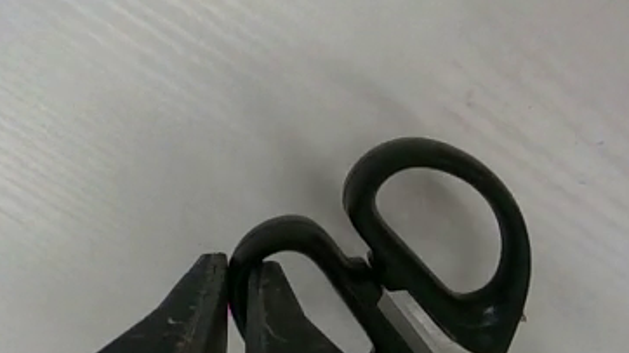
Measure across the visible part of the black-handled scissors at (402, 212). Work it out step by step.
True size ≈ 4.9 cm
Edges: (363, 326), (427, 140)
Size in pixels = √((427 - 363)² + (326 - 140)²) = 197 px
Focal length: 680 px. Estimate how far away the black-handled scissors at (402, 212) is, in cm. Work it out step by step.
Distance = focal length × true size / size in pixels = 680 × 4.9 / 197 = 16.9 cm
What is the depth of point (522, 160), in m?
0.176
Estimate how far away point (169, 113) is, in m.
0.175
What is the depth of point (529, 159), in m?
0.176
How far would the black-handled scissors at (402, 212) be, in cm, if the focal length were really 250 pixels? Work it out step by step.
Distance = focal length × true size / size in pixels = 250 × 4.9 / 197 = 6.2 cm
